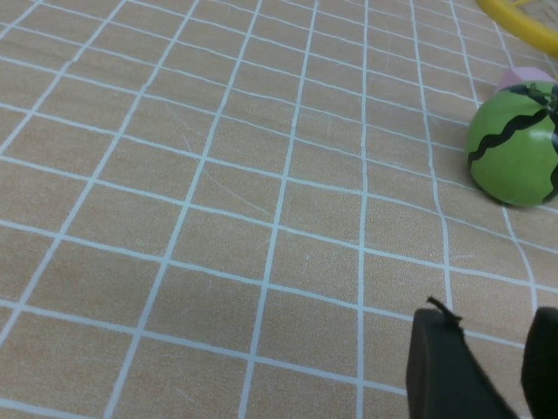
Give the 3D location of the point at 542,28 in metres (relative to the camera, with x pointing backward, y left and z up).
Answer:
(-0.540, -0.270, 0.185)

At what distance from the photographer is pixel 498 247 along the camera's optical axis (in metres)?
0.312

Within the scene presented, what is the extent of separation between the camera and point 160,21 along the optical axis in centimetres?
40.0

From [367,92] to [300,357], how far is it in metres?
0.240

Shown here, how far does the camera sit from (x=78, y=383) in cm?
19.8

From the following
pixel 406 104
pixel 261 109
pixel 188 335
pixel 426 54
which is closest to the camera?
pixel 188 335

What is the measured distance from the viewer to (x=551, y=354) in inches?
4.15

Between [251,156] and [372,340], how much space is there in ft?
0.434

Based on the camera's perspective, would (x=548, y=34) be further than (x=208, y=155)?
Yes

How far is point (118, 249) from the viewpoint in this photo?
9.66 inches

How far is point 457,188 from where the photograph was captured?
34.3cm

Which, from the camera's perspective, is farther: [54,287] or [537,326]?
[54,287]

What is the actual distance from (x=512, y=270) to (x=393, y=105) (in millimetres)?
157

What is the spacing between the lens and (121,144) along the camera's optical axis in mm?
295

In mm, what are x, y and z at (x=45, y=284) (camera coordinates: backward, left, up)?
(-223, 98, -32)

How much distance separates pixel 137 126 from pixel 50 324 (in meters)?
0.136

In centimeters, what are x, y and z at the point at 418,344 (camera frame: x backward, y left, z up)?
(-10.5, -2.8, -2.7)

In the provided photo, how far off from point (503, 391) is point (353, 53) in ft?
0.971

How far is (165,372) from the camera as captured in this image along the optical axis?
209 mm

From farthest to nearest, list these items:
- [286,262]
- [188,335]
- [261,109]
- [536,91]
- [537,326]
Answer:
[261,109] > [536,91] > [286,262] > [188,335] > [537,326]

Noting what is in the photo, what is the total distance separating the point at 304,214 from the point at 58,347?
0.141m

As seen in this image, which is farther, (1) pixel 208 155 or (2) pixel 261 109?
(2) pixel 261 109

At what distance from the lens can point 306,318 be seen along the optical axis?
243mm
